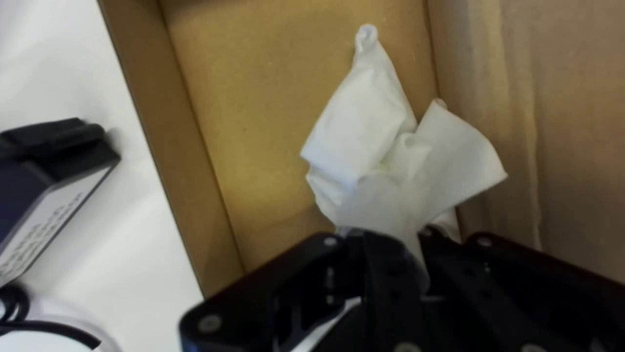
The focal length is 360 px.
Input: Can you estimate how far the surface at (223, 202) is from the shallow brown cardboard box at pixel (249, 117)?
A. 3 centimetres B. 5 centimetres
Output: B. 5 centimetres
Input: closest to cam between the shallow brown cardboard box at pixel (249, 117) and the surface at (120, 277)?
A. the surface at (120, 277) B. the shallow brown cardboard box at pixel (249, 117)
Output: B. the shallow brown cardboard box at pixel (249, 117)
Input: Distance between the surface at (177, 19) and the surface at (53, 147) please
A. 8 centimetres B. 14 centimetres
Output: A. 8 centimetres
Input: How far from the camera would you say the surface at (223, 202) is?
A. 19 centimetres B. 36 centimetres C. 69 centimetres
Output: A. 19 centimetres
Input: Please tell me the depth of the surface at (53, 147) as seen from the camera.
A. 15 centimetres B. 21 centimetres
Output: A. 15 centimetres
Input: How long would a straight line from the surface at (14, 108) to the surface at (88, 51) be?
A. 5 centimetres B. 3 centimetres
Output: A. 5 centimetres
